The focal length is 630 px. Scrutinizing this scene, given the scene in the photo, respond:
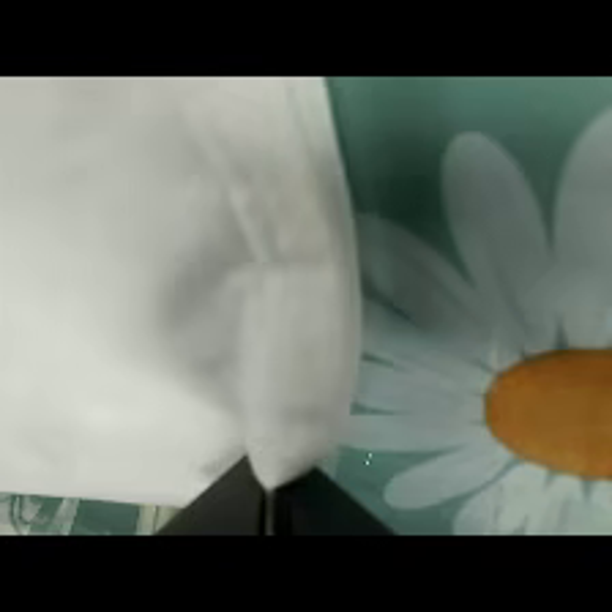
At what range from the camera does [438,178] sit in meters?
0.108

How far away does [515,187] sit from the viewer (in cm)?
10.5

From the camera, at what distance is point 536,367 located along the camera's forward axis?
0.129 m

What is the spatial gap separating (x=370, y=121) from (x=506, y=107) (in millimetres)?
21

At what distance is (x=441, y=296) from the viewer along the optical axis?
126 millimetres

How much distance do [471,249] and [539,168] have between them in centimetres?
2.0

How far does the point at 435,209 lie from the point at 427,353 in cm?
3.6

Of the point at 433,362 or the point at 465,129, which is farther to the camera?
the point at 433,362

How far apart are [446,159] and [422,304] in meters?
0.033

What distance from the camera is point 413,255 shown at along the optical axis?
121 mm

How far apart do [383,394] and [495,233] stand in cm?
4.9

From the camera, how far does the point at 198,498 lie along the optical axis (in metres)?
0.152

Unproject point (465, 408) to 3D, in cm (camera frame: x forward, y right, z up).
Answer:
(14.4, 4.6, -1.6)

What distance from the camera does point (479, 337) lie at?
131 millimetres

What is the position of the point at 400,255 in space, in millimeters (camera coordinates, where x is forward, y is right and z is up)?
(121, 26, 17)

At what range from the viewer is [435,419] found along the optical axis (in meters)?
0.149

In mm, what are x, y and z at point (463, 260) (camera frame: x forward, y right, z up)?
(119, 37, 15)

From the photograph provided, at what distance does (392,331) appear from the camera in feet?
0.440

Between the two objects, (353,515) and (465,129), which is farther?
(353,515)

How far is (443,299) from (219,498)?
69 mm
